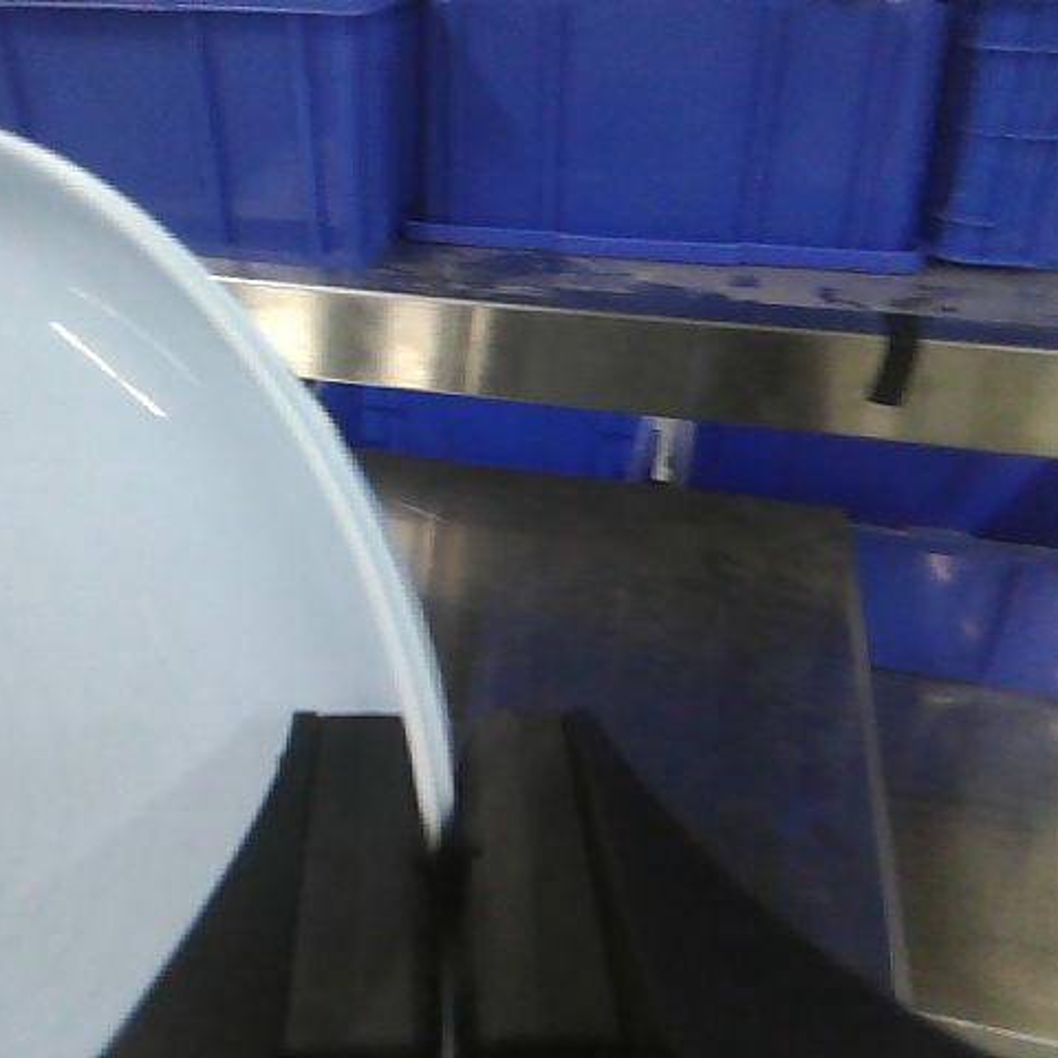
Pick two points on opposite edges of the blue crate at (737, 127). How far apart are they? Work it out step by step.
Actual size ~ 32.3 cm
Edge pixels: (429, 113), (929, 136)
Apparent size = sqrt((929 - 429)**2 + (136 - 113)**2) = 501 px
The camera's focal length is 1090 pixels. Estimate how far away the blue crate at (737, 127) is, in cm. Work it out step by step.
Depth = focal length * actual size / apparent size = 1090 * 32.3 / 501 = 70.3 cm
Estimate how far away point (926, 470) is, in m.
1.345
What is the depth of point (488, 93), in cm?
73.9
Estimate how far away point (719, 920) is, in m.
0.077
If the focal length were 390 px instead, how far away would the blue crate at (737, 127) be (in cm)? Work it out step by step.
Depth = focal length * actual size / apparent size = 390 * 32.3 / 501 = 25.1 cm
